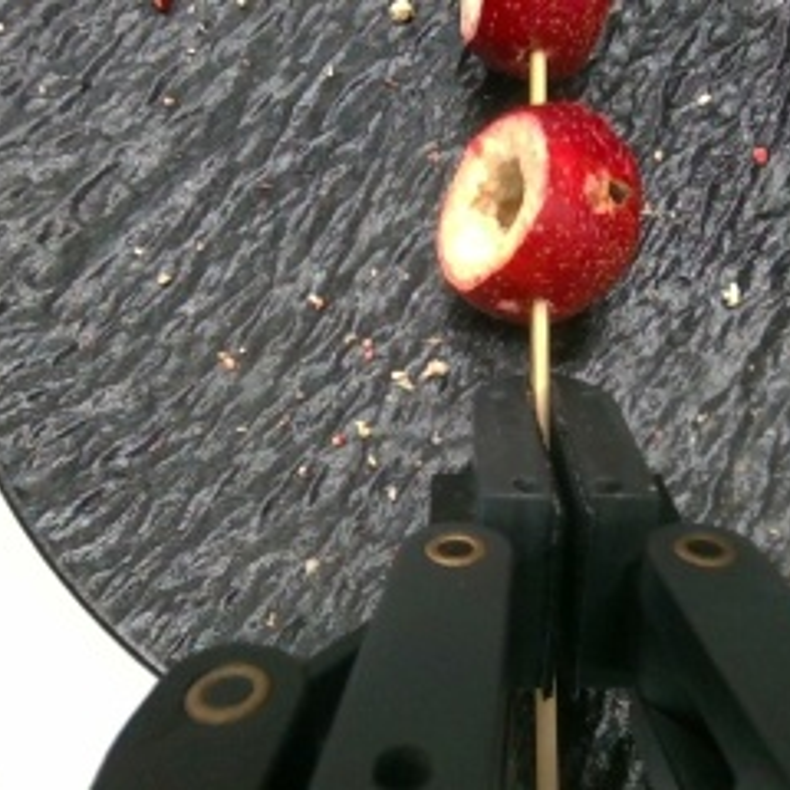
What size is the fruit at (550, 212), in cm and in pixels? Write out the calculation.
Real span ≈ 2.6 cm
Edges: (442, 212), (640, 212)
Span in pixels = 640 - 442 = 198 px
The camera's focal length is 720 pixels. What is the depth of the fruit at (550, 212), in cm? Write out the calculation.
Depth = focal length · real span / span in pixels = 720 · 2.6 / 198 = 9.5 cm
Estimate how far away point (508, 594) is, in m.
0.065
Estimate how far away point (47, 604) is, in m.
0.123
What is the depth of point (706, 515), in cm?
11.0
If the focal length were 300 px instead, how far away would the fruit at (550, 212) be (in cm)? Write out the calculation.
Depth = focal length · real span / span in pixels = 300 · 2.6 / 198 = 3.9 cm
